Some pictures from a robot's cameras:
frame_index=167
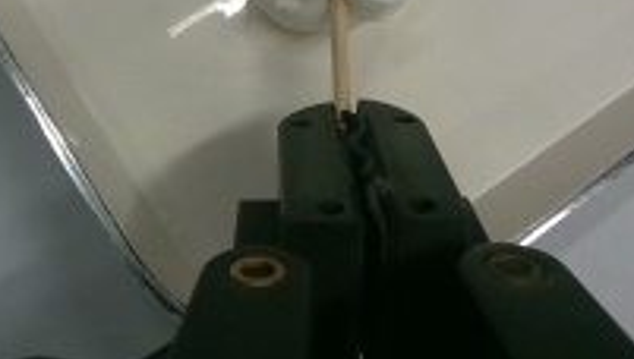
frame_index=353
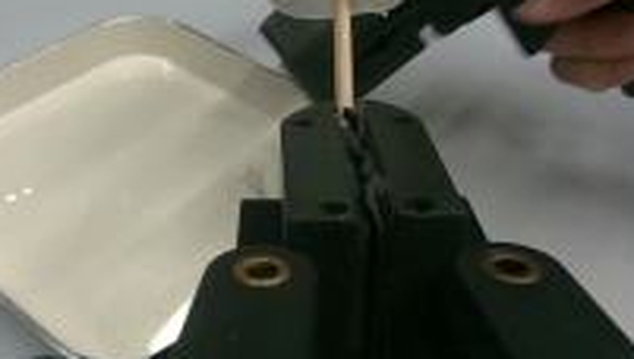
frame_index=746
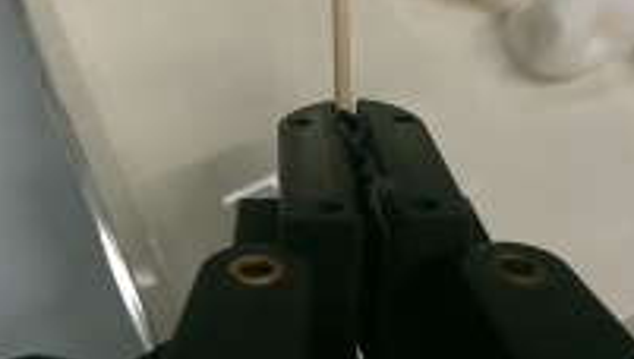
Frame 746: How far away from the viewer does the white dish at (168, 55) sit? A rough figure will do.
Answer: I'd say 5 inches.
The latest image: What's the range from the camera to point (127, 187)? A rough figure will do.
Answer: I'd say 5 inches.
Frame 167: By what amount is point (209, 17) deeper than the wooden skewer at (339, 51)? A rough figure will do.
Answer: Roughly 1 inch.
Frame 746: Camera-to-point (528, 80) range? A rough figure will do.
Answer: 6 inches or so.
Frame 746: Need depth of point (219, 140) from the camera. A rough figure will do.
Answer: 5 inches, roughly.
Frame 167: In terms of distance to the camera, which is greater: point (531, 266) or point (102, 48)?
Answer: I think point (102, 48).
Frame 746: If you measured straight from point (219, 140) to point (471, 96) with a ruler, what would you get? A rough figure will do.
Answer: ~2 inches
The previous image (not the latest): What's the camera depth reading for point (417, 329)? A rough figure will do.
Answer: Close to 3 inches.
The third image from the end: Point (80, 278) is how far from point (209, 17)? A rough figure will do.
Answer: approx 2 inches
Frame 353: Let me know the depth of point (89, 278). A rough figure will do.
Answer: The camera is 9 inches from point (89, 278).
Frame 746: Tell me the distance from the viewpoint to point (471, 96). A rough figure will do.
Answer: 6 inches, roughly.
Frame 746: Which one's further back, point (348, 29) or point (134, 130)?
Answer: Point (348, 29) is the farther one.
